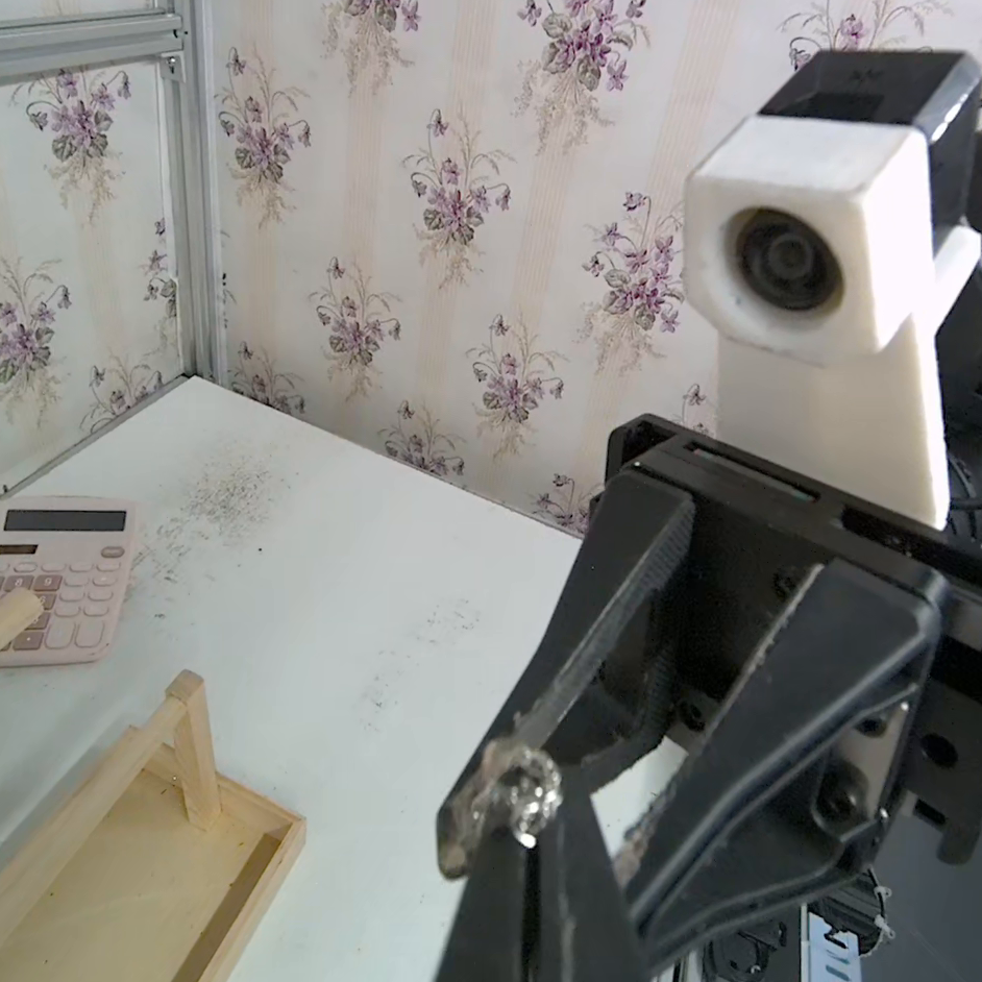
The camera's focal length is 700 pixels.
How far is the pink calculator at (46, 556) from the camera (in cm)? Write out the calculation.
Physical size ≈ 15.3 cm
Opposite edges: (46, 496), (46, 664)
Apparent size = 664 − 496 = 168 px
Depth = focal length × physical size ÷ apparent size = 700 × 15.3 ÷ 168 = 63.8 cm
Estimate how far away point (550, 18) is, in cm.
64.8
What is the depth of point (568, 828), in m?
0.08
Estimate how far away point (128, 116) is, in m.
0.73
